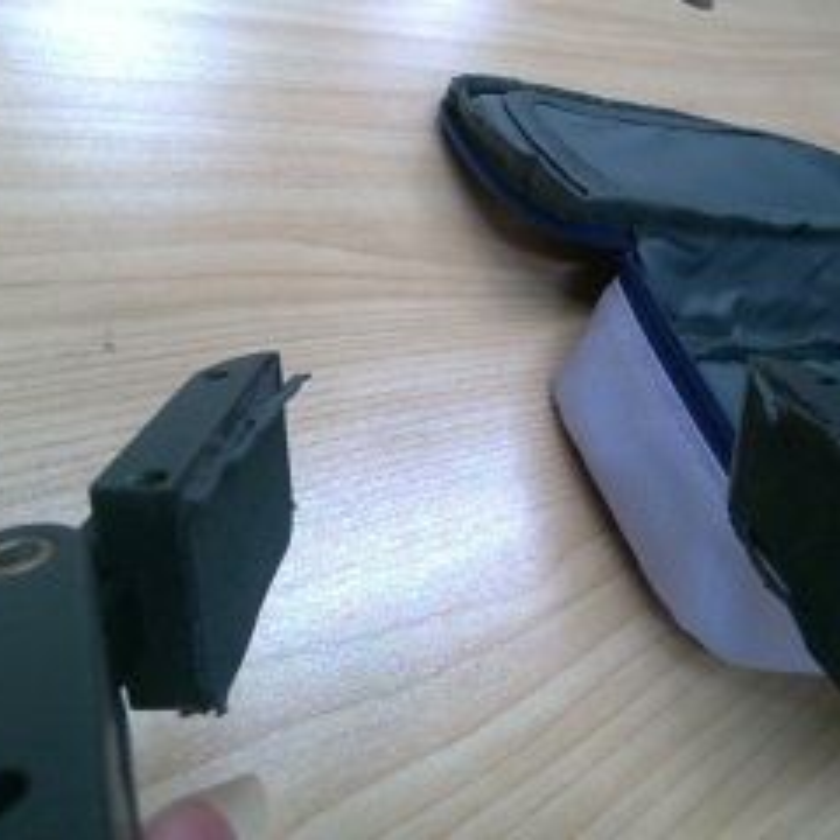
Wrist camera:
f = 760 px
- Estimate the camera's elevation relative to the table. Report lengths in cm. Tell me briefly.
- The lens's height over the table is 15.3 cm.
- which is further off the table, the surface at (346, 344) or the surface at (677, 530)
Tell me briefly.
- Of the surface at (346, 344) and the surface at (677, 530), the surface at (677, 530) is higher.
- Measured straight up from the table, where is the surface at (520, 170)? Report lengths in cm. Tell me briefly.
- Relative to the table, the height of the surface at (520, 170) is 2.6 cm.
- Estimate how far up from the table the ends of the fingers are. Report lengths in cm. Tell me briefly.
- The fingertips are 7.6 cm off the table.
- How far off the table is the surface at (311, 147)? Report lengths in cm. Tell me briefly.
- Measured up from the table, the surface at (311, 147) is at 0.0 cm.
